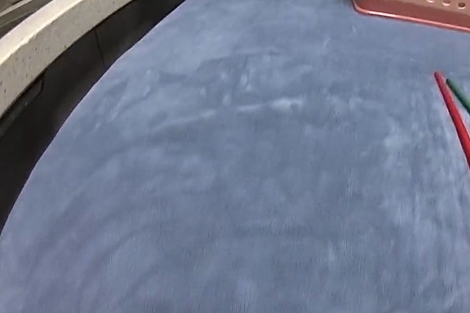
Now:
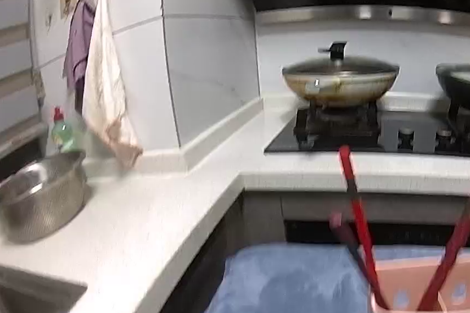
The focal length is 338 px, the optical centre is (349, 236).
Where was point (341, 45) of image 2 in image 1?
out of view
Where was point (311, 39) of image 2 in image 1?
out of view
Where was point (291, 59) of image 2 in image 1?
out of view
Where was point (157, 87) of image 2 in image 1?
out of view
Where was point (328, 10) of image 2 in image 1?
out of view
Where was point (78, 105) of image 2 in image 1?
out of view
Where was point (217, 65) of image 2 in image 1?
out of view
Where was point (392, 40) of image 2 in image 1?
out of view
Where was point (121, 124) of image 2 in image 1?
out of view
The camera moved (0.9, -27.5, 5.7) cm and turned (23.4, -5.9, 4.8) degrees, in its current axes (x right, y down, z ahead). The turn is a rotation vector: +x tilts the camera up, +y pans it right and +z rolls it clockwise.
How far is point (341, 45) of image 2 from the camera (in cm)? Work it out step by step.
Same point in image 1: out of view, so can't triangulate
Depth by eye ≈ 78.8 cm
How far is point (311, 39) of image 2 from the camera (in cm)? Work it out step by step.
Same point in image 1: out of view, so can't triangulate
Depth by eye ≈ 102.4 cm
